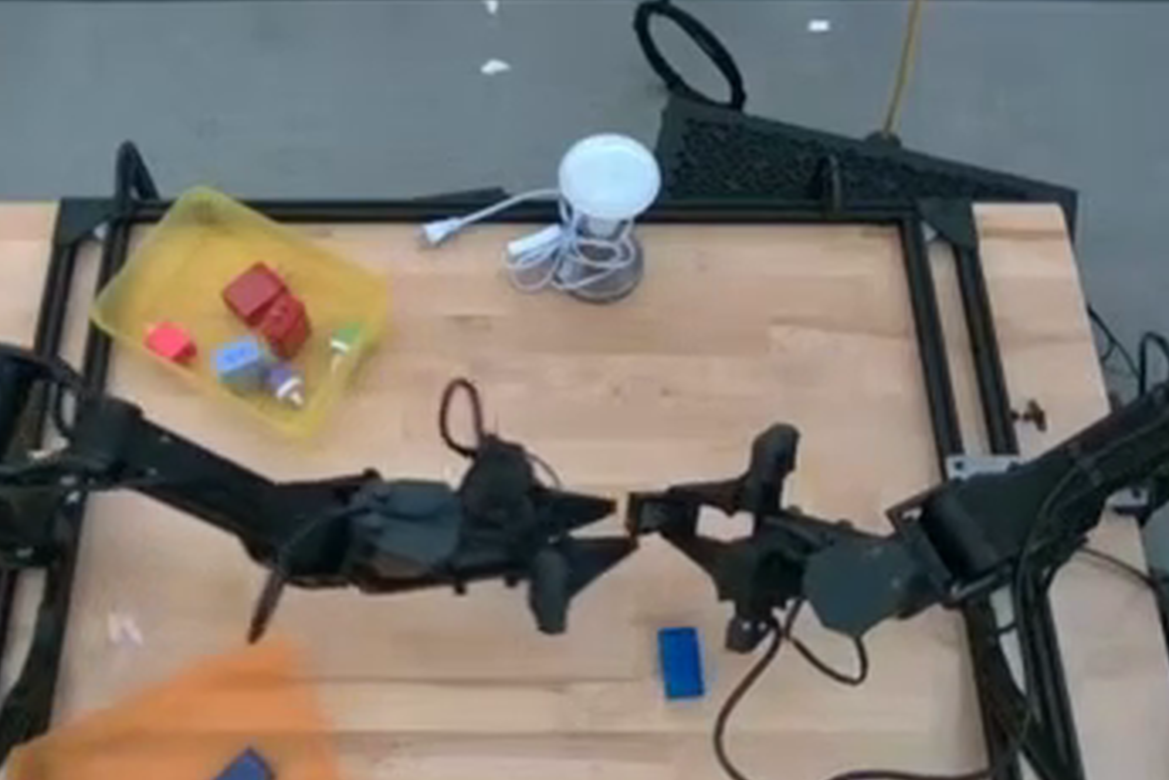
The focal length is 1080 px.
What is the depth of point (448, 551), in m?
0.81
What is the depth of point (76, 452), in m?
0.68
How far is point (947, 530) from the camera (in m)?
0.76
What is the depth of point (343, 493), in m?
0.83
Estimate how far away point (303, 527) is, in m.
0.79
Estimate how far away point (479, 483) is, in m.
0.82
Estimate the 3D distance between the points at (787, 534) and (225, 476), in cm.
40.7
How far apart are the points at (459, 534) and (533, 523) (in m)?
0.10
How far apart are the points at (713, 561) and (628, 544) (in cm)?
6.9
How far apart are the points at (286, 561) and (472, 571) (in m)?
0.14
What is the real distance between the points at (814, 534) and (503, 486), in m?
0.23
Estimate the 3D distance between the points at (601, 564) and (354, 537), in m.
0.19
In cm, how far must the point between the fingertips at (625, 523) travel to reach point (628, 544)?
3.2
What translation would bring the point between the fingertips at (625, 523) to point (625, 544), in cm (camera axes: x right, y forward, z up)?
-0.4, -3.2, -1.1
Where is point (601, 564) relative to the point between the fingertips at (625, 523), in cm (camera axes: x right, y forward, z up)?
-2.3, -3.6, -2.6
